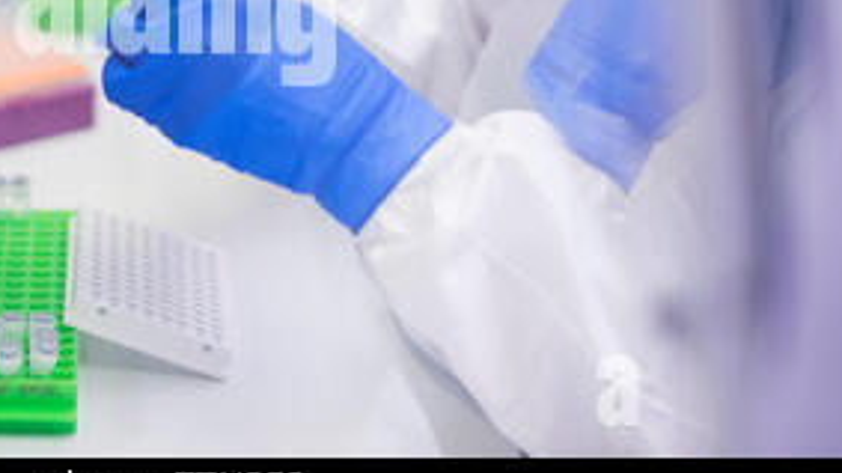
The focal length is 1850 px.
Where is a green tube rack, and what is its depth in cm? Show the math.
Location: (16, 290)
Opposite edges: (1, 432), (25, 212)
Apparent span = √((25 − 1)² + (432 − 212)²) = 221 px
True span ≈ 11.5 cm
Distance from the camera = focal length × true span ÷ apparent span = 1850 × 11.5 ÷ 221 = 96.3 cm
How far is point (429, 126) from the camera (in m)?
0.89
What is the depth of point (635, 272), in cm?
83.1
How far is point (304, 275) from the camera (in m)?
1.02
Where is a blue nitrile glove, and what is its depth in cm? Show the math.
Location: (266, 87)
Opposite edges: (123, 7), (412, 165)
Apparent span = √((412 − 123)² + (165 − 7)²) = 329 px
True span ≈ 15.9 cm
Distance from the camera = focal length × true span ÷ apparent span = 1850 × 15.9 ÷ 329 = 89.4 cm
